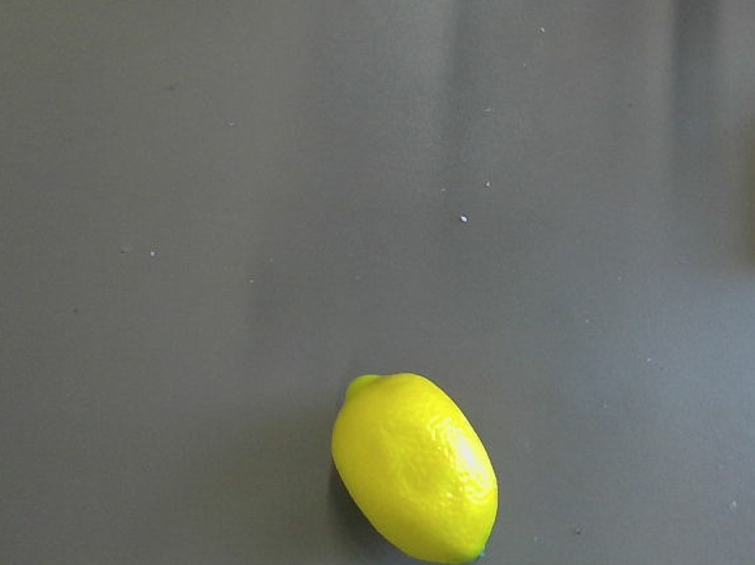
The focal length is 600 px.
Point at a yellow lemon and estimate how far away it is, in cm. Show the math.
Pixel: (417, 465)
Edges: (356, 379), (476, 559)
Span in pixels = sqrt((476 - 356)^2 + (559 - 379)^2) = 216 px
Real span: about 9.3 cm
Depth = focal length * real span / span in pixels = 600 * 9.3 / 216 = 25.8 cm
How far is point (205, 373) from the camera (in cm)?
31.1
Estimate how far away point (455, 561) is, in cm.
25.7
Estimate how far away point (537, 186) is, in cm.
32.6
